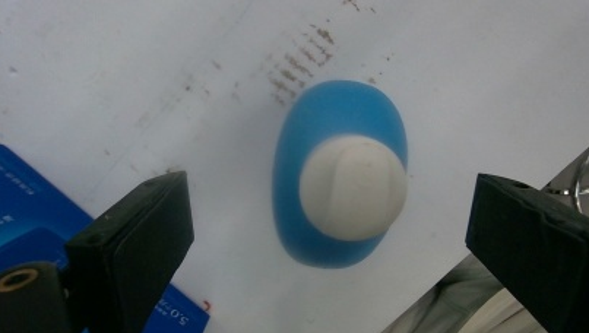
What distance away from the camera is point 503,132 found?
28.0cm

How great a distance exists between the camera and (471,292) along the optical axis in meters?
0.456

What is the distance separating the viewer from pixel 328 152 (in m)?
0.089

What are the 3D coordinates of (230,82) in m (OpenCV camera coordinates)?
(-0.055, -0.072, 0.272)

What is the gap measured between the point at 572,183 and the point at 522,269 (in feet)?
3.406

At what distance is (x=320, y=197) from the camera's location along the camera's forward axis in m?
0.089

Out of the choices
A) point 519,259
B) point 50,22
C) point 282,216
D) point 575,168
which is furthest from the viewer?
point 575,168

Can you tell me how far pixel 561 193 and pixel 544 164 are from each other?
77.2 cm

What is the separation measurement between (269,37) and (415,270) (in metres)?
0.253

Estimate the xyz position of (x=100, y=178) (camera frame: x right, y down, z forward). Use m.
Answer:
(-0.176, 0.011, 0.287)

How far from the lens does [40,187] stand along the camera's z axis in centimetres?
27.3

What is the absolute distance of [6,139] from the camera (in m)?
0.281

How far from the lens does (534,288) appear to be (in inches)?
2.83

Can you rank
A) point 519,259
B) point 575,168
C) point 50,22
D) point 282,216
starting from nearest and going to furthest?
point 519,259 < point 282,216 < point 50,22 < point 575,168

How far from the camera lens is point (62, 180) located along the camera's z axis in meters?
0.287

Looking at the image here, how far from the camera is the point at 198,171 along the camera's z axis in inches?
11.25

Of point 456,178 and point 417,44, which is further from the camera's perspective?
point 456,178

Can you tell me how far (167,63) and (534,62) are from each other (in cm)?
31.5

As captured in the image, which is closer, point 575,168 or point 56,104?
point 56,104

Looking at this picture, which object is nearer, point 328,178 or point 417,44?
point 328,178

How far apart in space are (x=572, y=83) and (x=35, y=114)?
46.9 cm

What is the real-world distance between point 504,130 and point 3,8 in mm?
439

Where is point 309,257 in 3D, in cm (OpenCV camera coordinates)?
(0.6, 3.7, 12.8)
